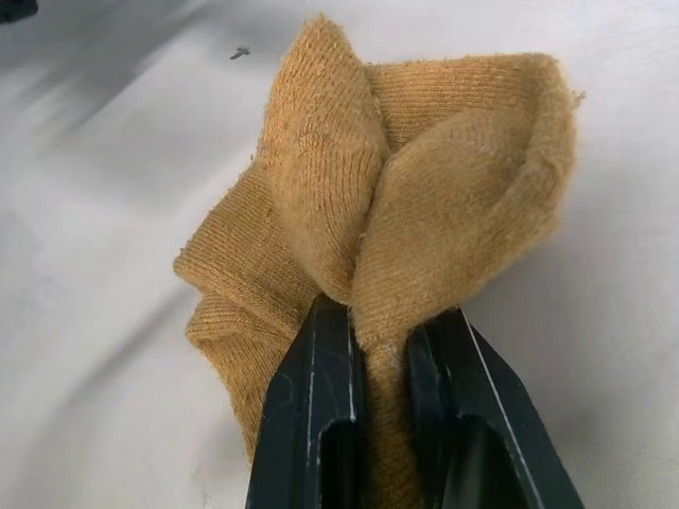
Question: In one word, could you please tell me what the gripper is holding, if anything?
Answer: Fabric

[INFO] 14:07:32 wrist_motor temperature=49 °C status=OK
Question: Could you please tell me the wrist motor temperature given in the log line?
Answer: The wrist motor temperature is 49 °C.

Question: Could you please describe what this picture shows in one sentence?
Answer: A black two-fingered gripper is pinching a crumpled, mustard-coloured piece of knitted fabric over a pale surface.

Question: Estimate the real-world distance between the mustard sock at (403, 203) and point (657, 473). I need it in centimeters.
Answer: 6.7

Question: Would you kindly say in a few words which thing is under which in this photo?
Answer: White surface under the mustard fabric

